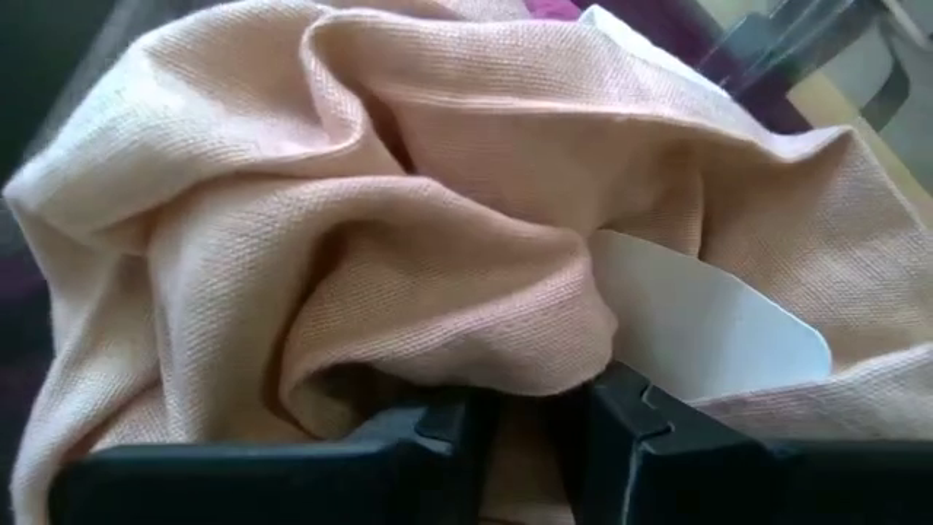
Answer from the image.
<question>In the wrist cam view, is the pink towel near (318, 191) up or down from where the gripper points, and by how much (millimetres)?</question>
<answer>Up by 42 mm.</answer>
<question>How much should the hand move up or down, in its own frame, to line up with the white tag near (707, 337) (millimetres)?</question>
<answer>Up by 11 mm.</answer>
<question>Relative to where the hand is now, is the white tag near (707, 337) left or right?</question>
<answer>Right.</answer>
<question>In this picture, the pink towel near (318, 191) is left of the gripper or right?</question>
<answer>Left.</answer>
